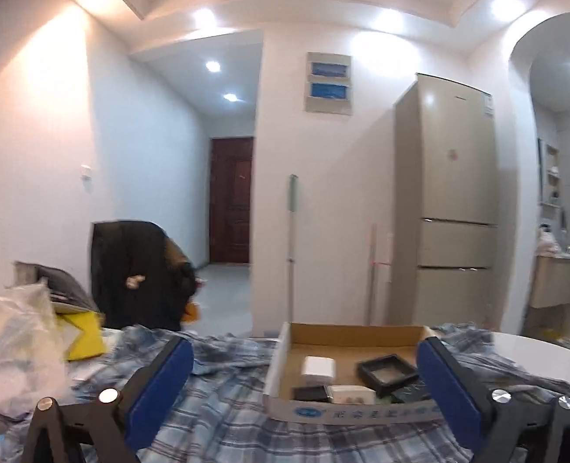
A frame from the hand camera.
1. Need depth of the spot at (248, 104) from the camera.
359.5 cm
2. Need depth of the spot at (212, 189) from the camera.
445.0 cm
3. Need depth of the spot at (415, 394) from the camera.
24.6 cm
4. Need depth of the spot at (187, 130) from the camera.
345.0 cm
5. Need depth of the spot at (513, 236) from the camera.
127.9 cm
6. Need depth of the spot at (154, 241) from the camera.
137.0 cm
